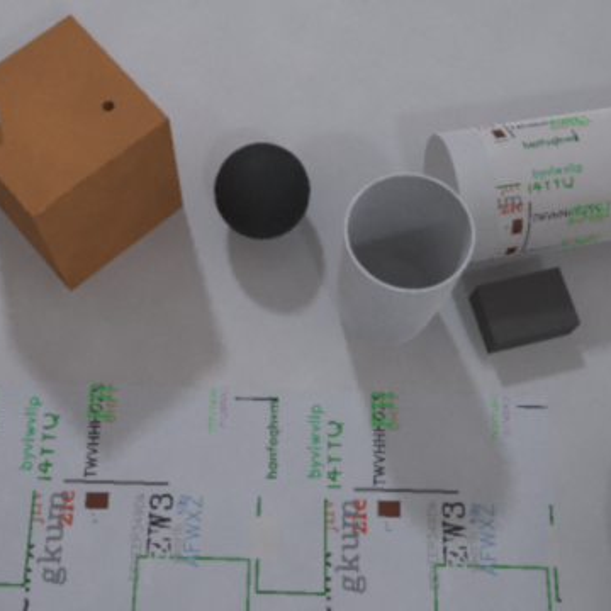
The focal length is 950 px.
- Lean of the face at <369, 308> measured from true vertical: 2°
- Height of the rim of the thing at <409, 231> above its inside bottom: 0.073 m
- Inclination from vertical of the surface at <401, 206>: 1°
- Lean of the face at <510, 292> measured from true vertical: 90°
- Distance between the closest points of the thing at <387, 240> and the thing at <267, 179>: 0.026 m
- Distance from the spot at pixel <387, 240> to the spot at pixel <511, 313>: 0.062 m
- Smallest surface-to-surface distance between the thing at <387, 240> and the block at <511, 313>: 0.016 m
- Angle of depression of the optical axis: 70°
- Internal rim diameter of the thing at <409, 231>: 0.046 m
